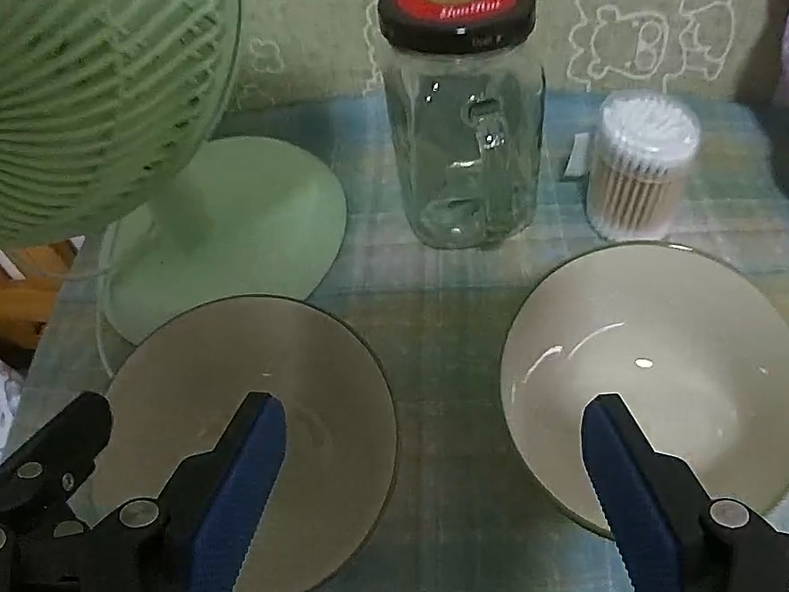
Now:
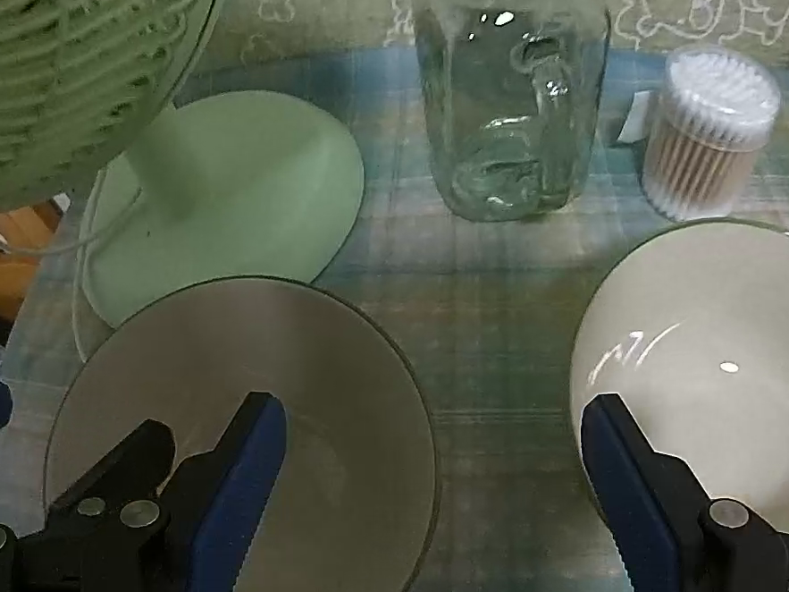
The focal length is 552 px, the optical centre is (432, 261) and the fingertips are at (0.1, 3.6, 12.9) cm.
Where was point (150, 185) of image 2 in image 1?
[162, 220]
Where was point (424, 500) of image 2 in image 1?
[386, 474]
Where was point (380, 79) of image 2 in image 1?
[360, 124]
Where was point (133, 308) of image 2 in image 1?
[152, 326]
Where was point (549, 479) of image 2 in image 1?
[500, 459]
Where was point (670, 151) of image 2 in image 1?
[606, 184]
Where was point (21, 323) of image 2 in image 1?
[47, 340]
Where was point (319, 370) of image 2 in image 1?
[307, 372]
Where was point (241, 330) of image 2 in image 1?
[244, 341]
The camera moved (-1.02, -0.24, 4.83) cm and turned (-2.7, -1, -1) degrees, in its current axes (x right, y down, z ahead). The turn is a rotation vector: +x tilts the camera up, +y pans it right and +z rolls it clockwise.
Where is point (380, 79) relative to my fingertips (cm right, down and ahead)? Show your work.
Same point in image 1: (360, 124)
Lens distortion: too large to triangulate
Estimated depth: about 33.4 cm
Right of the camera: about -3.3 cm
Down from the camera: about -11.5 cm
From the fingertips = (right, down, depth) - fingertips = (-3.3, -11.5, 33.4) - (0.1, 3.6, 12.9) = (-3.4, -15.1, 20.5) cm
Would closing now pinch that exact spot? no
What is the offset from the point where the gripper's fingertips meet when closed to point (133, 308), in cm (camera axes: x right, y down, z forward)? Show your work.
Same point in image 1: (152, 326)
Lens distortion: noticeable, but triangulation still works here
With the camera's turn undone = (152, 326) rotated by (2.7, 1, 1) degrees = (164, 295)
Shift in x = 164 - 133 = 31 px
Pixels from centre = 164 - 432 = -268 px
Depth = (focal length * move right - pixels from centre * move ahead) / shift = (552 * (-1.02) - (-268) * 4.83) / 31 = (-563.04 - (-1294.44)) / 31 = 731.4 / 31 = 23.6 cm
Right of the camera: about -14.3 cm
Down from the camera: about 2.3 cm
From the fingertips = (right, down, depth) - fingertips = (-14.3, 2.3, 23.6) - (0.1, 3.6, 12.9) = (-14.4, -1.3, 10.7) cm
Would closing now pinch that exact spot? no
